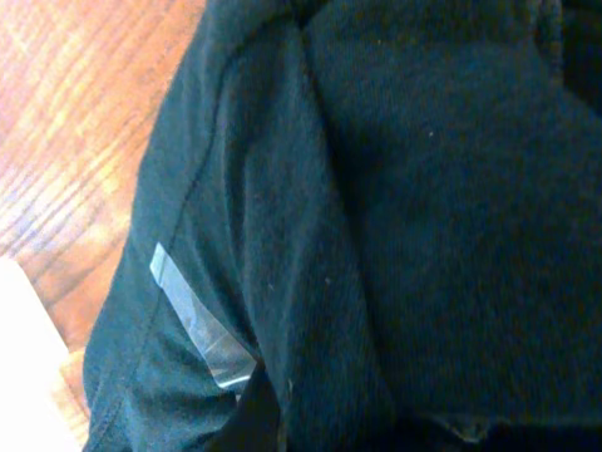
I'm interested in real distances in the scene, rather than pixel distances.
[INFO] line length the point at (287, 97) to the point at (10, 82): 20.1 cm
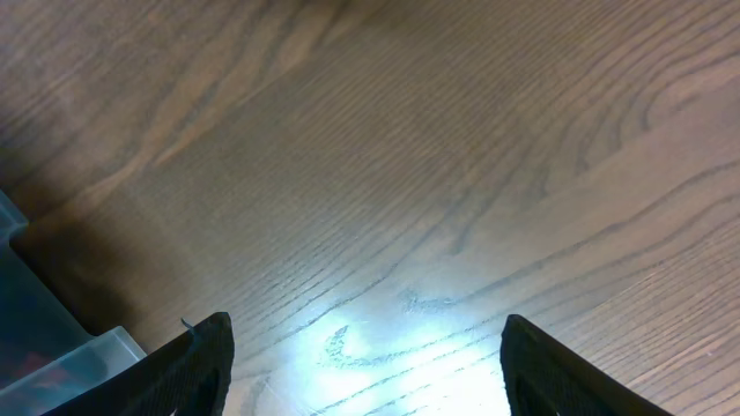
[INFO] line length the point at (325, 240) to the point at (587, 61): 22.8 cm
